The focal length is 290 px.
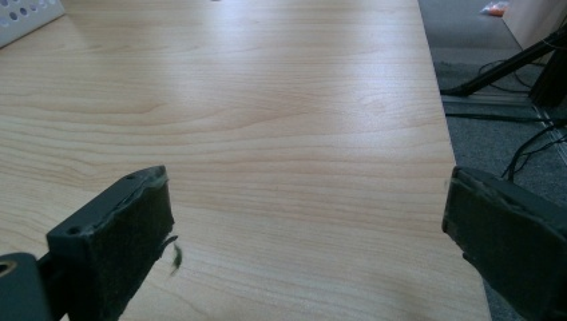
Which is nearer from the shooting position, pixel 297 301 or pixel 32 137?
pixel 297 301

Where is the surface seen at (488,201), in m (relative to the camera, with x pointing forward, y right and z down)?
(0.076, 0.054, 0.011)

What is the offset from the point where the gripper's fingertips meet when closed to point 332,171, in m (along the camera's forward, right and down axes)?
(0.049, 0.018, 0.000)

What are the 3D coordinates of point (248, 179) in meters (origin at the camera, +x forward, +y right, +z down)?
(0.162, -0.019, 0.011)

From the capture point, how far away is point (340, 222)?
0.455 ft

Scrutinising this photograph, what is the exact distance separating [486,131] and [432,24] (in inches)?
37.03

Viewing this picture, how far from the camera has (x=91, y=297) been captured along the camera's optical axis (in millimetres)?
61

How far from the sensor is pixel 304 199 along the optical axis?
5.89 inches

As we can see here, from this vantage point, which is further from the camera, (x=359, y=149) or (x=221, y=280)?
(x=359, y=149)

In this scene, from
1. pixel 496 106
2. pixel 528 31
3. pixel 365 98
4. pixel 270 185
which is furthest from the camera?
pixel 528 31

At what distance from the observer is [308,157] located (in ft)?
0.559

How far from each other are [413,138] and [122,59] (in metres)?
0.278

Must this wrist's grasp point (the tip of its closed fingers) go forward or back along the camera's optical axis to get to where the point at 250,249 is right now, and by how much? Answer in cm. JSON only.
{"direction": "forward", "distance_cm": 2.1}

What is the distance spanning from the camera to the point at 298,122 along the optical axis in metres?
0.194

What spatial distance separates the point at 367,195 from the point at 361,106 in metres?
0.077

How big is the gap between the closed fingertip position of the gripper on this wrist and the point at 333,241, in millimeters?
39

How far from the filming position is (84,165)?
0.183 meters

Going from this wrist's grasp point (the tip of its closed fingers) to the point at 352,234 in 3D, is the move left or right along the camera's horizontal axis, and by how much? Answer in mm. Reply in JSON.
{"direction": "right", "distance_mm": 23}

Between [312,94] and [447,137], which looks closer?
[447,137]

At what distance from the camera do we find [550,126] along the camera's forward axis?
1.063 meters

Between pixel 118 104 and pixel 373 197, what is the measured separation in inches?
8.04

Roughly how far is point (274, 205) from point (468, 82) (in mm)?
1384

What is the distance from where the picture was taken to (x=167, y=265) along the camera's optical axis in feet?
0.429

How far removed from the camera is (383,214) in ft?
0.458

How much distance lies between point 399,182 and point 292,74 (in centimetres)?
13.1

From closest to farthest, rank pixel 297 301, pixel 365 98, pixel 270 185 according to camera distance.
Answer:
pixel 297 301, pixel 270 185, pixel 365 98

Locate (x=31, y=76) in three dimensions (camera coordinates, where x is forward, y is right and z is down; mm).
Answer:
(279, -243, -80)
